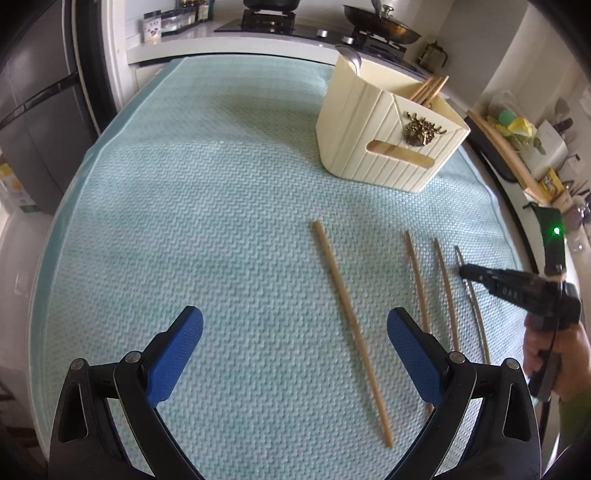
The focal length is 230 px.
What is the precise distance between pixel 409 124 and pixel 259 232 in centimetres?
19.0

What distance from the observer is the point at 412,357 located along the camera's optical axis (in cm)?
7.9

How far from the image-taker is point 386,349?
181 mm

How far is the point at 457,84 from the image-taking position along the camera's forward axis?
25.53 inches

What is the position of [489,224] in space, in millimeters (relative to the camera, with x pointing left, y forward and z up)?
(-380, 319, 39)

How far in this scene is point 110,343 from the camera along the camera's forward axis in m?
0.136

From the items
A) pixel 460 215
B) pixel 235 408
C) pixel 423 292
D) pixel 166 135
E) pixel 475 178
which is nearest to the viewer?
pixel 235 408

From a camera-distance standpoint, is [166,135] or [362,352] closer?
[362,352]

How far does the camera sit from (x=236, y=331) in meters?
0.170

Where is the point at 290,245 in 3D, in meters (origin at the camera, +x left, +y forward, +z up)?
(0.003, 0.215, -0.001)

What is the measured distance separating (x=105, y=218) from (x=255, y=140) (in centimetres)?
21.1

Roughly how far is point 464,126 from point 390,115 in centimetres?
12.4

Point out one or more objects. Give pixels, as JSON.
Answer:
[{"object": "fridge", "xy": [33, 111]}]

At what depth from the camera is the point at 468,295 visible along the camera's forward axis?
23.0 centimetres

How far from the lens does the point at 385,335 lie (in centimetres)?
18.8

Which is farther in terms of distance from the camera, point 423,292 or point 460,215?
point 460,215

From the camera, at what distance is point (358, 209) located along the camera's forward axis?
9.92 inches

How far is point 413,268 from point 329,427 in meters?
0.183
